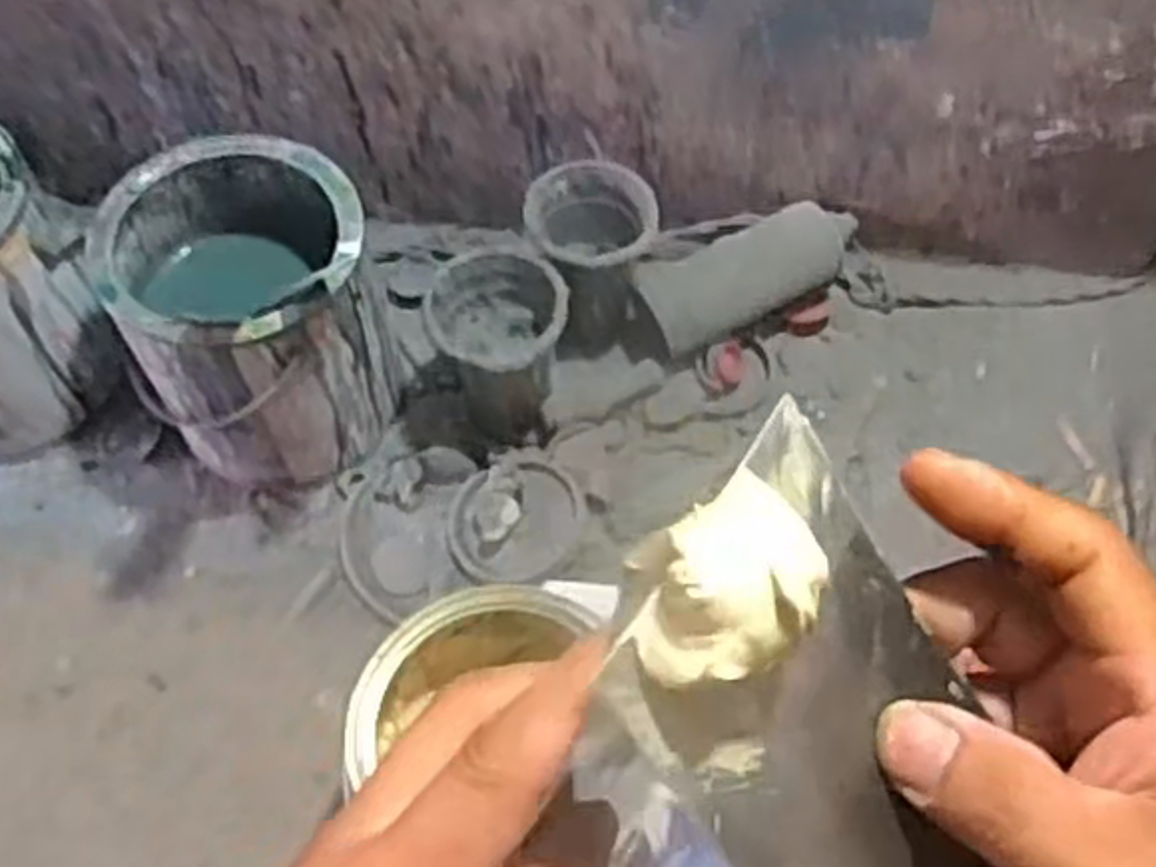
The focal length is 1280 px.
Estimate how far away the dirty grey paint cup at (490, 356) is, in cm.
92.2
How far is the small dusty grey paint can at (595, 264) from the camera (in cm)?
97.6
